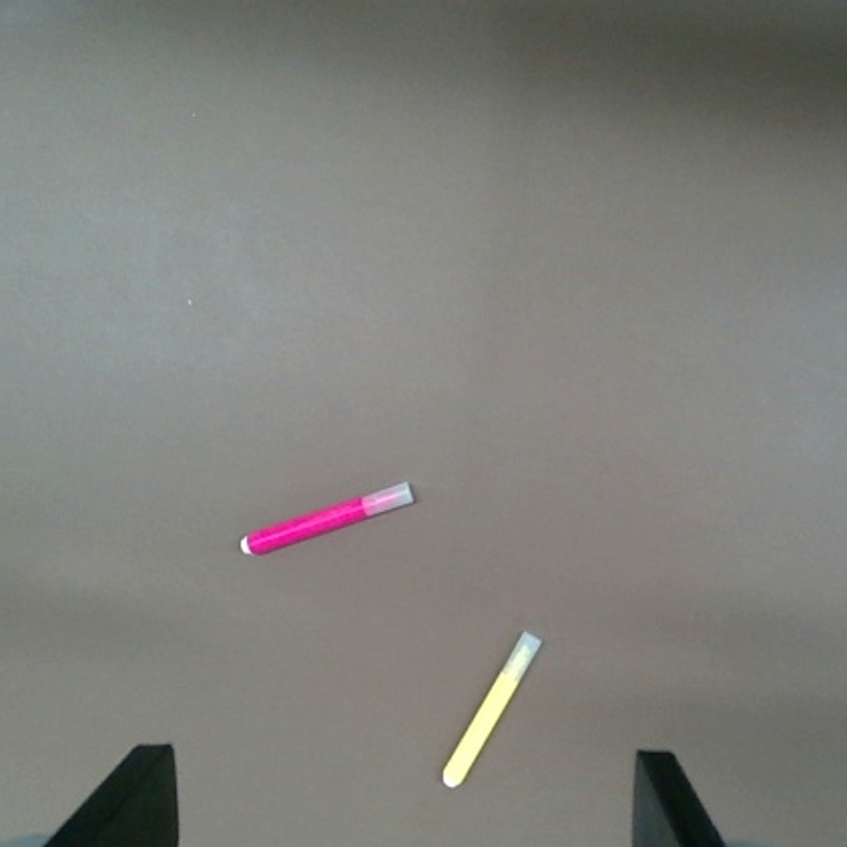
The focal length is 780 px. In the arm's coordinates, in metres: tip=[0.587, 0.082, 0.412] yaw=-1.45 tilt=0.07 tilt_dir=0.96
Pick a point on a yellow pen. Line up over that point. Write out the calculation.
Yellow pen: at (490, 709)
Spot straight below the gripper: (473, 526)
Gap right in the picture ≈ 0.011 m
Gap up in the picture ≈ -0.139 m
Picture right, in the arm's axes = (cos(yaw), sin(yaw)) = (cos(-1.45), sin(-1.45)) = (0.121, -0.993)
Picture up, in the arm's axes = (-sin(yaw), cos(yaw)) = (0.993, 0.121)
Move = gap right × picture right + gap up × picture up = 0.011 × (0.121, -0.993) + (-0.139) × (0.993, 0.121) = (-0.137, -0.028) m
New position = tip + move = (0.587, 0.082) + (-0.137, -0.028) = (0.450, 0.054) m
Distance to move = √((-0.137)² + (-0.028)²) = 0.140 m
Lined up before moving (within 0.02 m)? 0.140 ≥ 0.02, so no
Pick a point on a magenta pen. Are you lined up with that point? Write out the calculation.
Magenta pen: at (328, 522)
Spot straight below the gripper: (473, 526)
Gap right in the picture ≈ -0.107 m
Gap up in the picture ≈ 0.004 m
Picture right, in the arm's axes = (cos(yaw), sin(yaw)) = (cos(-1.45), sin(-1.45)) = (0.121, -0.993)
Picture up, in the arm's axes = (-sin(yaw), cos(yaw)) = (0.993, 0.121)
Move = gap right × picture right + gap up × picture up = -0.107 × (0.121, -0.993) + 0.004 × (0.993, 0.121) = (-0.009, 0.107) m
New position = tip + move = (0.587, 0.082) + (-0.009, 0.107) = (0.578, 0.189) m
Distance to move = √((-0.009)² + 0.107²) = 0.107 m
Lined up (within 0.02 m)? 0.107 ≥ 0.02, so no
